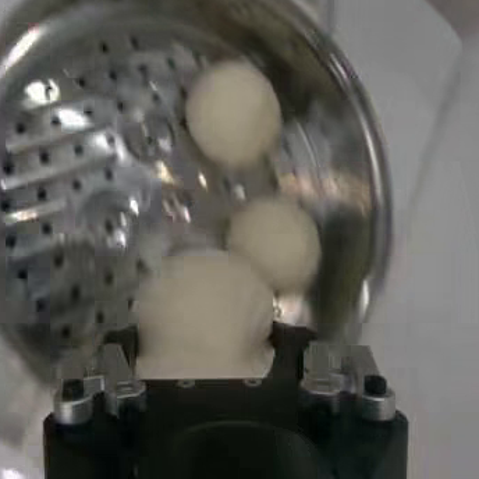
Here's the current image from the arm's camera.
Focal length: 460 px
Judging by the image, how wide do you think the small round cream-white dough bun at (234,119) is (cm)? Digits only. 6.8
